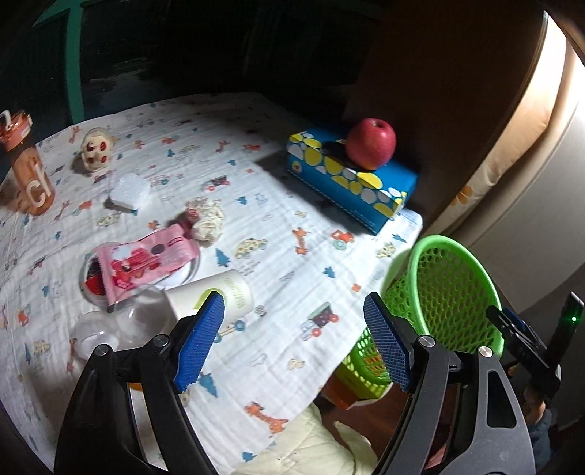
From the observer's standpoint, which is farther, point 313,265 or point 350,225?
point 350,225

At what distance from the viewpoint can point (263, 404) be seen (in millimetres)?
185

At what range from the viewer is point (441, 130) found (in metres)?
0.325

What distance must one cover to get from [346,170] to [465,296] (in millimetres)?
362

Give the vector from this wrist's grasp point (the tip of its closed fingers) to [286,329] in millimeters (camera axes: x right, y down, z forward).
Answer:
(-9, 74, 116)

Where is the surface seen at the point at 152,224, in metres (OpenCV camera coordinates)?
(-0.213, -0.018, 0.291)

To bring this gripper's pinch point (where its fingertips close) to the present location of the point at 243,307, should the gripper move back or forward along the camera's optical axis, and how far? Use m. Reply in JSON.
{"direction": "forward", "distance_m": 0.083}

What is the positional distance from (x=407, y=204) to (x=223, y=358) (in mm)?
454

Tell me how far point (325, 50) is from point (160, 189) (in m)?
0.599

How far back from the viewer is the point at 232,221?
1.087 feet

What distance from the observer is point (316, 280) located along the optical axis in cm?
29.6

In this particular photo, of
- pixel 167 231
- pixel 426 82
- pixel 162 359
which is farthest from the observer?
pixel 426 82

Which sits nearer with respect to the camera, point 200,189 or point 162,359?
point 162,359

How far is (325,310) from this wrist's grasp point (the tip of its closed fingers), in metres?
0.158

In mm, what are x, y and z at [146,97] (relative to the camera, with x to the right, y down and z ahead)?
(-435, -407, 461)

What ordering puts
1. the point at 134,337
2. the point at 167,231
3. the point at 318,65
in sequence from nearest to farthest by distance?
the point at 134,337 < the point at 167,231 < the point at 318,65

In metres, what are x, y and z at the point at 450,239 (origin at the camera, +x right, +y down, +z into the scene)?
(0.295, 0.007, 0.352)

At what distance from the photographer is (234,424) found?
0.536 feet

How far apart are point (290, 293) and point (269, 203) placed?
0.162m

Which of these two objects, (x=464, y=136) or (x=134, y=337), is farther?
(x=464, y=136)

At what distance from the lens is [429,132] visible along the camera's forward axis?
0.345 meters

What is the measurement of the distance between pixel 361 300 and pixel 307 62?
0.696 metres

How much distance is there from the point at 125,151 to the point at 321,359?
54.3cm

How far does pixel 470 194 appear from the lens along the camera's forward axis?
0.562 meters

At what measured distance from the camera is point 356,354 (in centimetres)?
40.9

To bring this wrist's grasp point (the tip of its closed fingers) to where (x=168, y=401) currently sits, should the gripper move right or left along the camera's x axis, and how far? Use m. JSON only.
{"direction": "left", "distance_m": 0.036}

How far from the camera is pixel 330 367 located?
22.5 cm
